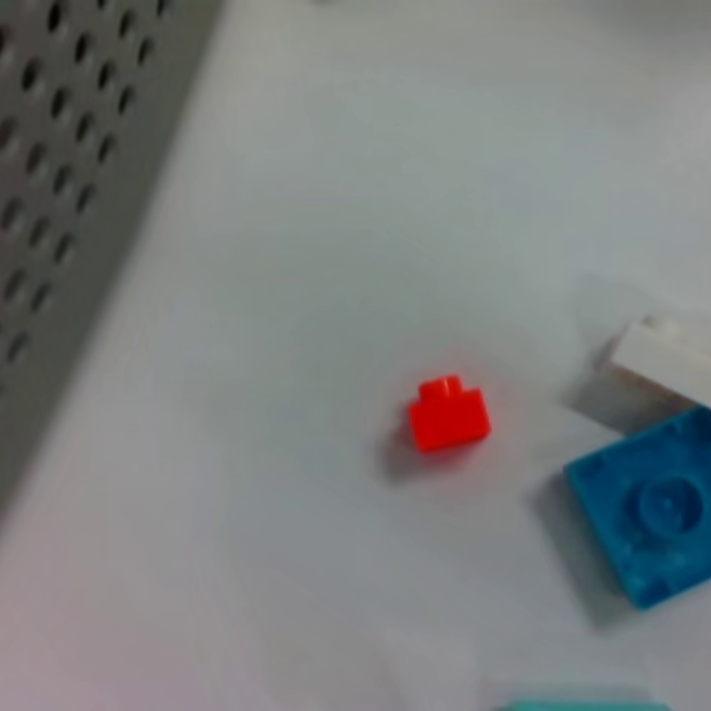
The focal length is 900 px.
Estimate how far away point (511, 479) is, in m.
0.20
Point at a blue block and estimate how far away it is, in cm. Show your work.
Position in the image: (677, 511)
Edge pixels: (640, 434), (708, 578)
Apparent span = sqrt((708 - 640)^2 + (578 - 434)^2) = 159 px
Actual span: about 3.1 cm
Depth = focal length * actual span / apparent span = 900 * 3.1 / 159 = 17.5 cm
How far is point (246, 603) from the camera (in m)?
0.20
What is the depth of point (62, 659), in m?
0.20
